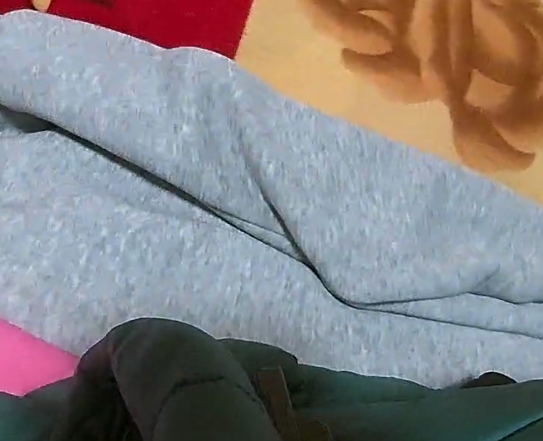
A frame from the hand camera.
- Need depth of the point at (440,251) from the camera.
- 0.236 metres
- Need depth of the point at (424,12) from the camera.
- 0.287 metres
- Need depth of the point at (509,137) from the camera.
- 0.291 metres
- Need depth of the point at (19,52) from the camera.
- 0.213 metres
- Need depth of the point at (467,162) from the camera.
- 0.293 metres
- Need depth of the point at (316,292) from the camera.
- 0.214 metres
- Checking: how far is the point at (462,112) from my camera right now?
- 0.291 metres
